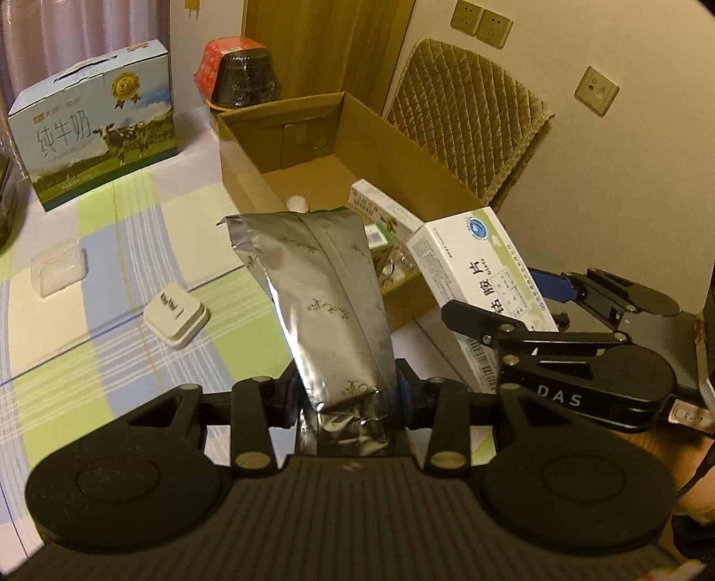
Of the checked tablecloth near (112, 358) and the open cardboard box near (447, 188), which sits deeper in the scene?
Answer:
the open cardboard box
Find the depth of the surface at (448, 79).
Answer:
approx. 70.4 centimeters
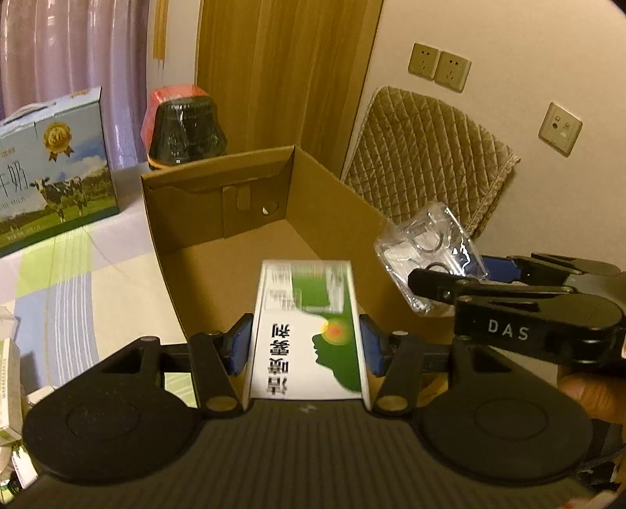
Of the seemingly bare cardboard box near (219, 219) and the surface at (386, 347), which sits deeper in the scene?
Answer:
the seemingly bare cardboard box near (219, 219)
Find the depth of the surface at (169, 164).
Answer:
approx. 37.4 centimeters
